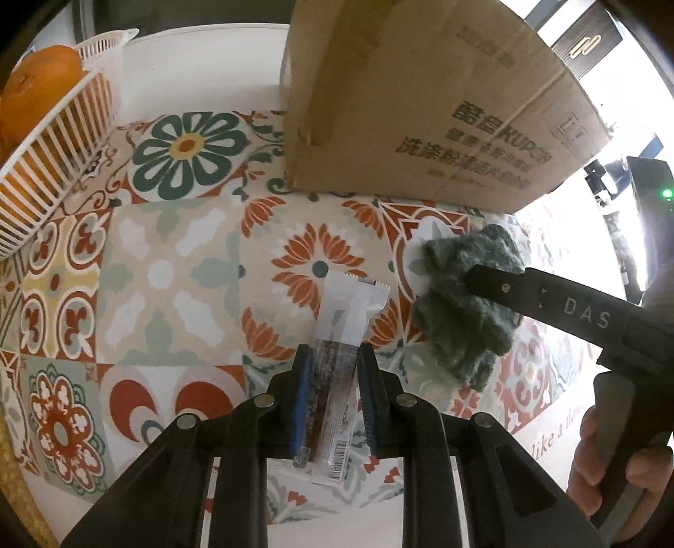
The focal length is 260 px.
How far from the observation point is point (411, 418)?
2.72 inches

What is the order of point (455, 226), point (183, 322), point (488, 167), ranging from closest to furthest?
point (183, 322) < point (488, 167) < point (455, 226)

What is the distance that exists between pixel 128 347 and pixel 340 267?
0.438ft

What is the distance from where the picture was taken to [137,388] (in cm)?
10.2

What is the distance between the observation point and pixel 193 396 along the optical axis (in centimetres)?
11.1

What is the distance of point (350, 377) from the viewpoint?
11.3 cm

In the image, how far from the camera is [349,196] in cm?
17.1

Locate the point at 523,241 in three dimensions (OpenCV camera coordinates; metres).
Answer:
(0.208, -0.049, 0.227)

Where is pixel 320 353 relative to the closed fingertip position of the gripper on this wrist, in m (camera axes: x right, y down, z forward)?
(-0.006, -0.004, -0.015)

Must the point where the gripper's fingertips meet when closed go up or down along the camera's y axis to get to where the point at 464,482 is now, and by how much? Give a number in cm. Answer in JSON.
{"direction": "down", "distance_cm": 2.4}

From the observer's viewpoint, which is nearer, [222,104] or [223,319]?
[223,319]

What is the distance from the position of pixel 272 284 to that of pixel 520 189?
212mm

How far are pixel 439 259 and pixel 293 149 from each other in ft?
0.374

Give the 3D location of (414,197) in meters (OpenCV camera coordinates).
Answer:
(0.060, -0.067, 0.178)

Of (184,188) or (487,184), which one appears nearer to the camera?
(184,188)

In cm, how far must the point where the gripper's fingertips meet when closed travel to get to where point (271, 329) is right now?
3.5

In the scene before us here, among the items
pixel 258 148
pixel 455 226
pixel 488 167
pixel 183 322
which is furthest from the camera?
pixel 455 226

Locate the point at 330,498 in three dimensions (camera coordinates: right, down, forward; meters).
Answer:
(-0.002, 0.123, 0.113)

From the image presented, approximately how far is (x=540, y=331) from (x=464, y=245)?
0.145 meters

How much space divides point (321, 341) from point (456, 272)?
96mm

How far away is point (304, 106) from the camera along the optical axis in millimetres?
97

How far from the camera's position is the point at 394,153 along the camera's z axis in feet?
0.418

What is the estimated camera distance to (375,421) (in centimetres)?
7.3

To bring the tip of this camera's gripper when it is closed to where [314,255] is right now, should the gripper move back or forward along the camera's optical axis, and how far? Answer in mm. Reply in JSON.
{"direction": "forward", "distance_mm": 21}

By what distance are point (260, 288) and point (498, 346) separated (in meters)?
0.145

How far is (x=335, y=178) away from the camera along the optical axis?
146 mm
